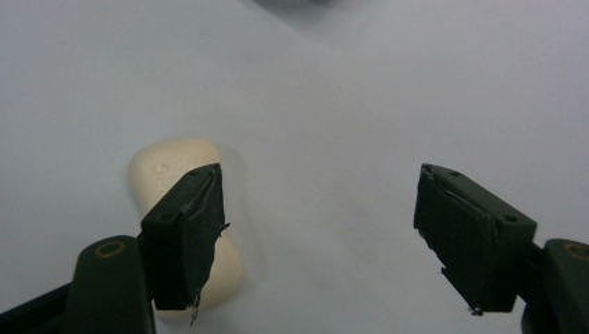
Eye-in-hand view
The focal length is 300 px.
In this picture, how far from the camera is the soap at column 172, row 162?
About 7.6 in.
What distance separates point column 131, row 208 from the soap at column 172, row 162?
I'd say 1.4 in.
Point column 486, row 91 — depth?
I'd say 9.5 in.
